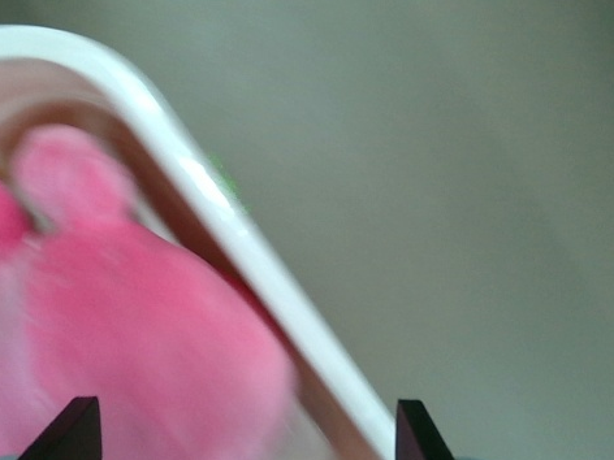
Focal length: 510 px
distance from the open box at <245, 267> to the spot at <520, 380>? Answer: 0.28 meters.
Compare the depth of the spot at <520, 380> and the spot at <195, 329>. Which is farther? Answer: The spot at <520, 380>.
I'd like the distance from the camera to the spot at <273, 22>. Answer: 0.34 meters.
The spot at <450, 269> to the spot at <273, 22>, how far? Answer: 0.22 meters.
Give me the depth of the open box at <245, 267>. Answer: 0.21 meters.
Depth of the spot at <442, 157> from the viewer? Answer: 0.37 meters.
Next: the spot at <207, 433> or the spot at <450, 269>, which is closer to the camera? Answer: The spot at <207, 433>.
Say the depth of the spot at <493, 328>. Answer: 0.38 meters.
